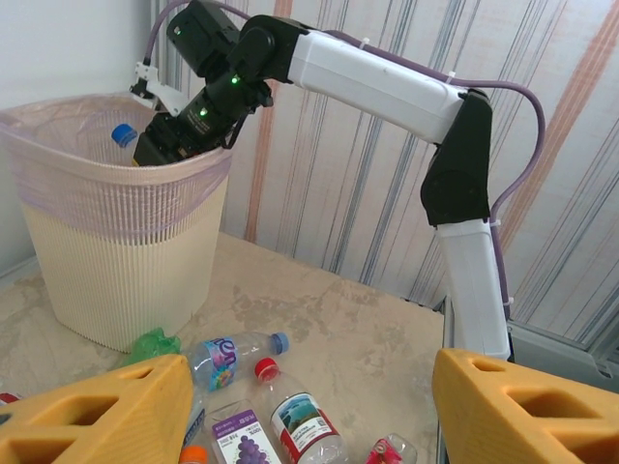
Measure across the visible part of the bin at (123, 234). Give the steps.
Real size ~ 26.2 cm
Opposite edges: (33, 241), (226, 178)
Size in pixels = sqrt((226 - 33)**2 + (241 - 178)**2) = 203 px
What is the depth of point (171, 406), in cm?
8.2
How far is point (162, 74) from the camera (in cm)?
83.5
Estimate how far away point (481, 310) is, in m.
0.437
